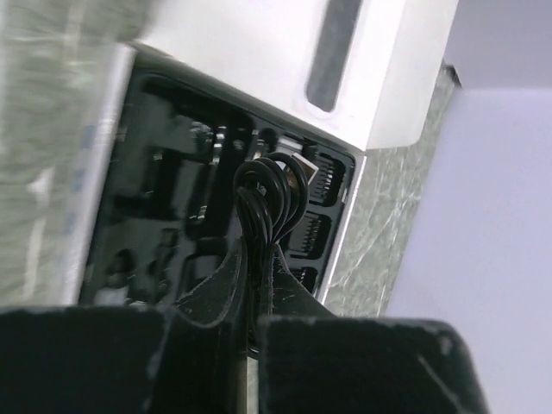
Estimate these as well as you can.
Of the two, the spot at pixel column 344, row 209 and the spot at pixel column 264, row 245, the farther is the spot at pixel column 344, row 209.
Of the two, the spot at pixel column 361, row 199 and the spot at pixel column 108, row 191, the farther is the spot at pixel column 361, row 199.
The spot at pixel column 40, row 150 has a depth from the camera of 22.6 cm.
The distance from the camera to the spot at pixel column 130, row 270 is 23.5 cm.
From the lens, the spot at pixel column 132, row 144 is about 24.6 cm away.
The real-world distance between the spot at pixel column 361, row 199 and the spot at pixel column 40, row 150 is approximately 40.3 cm.
